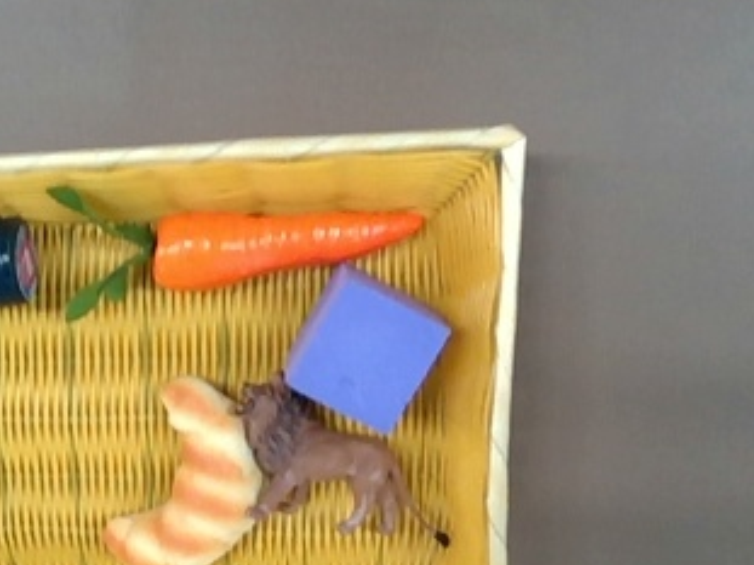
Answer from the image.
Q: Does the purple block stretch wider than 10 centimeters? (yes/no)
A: no
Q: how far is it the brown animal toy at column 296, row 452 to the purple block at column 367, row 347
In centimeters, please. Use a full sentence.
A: The brown animal toy at column 296, row 452 and the purple block at column 367, row 347 sit about 7.8 centimeters from each other.
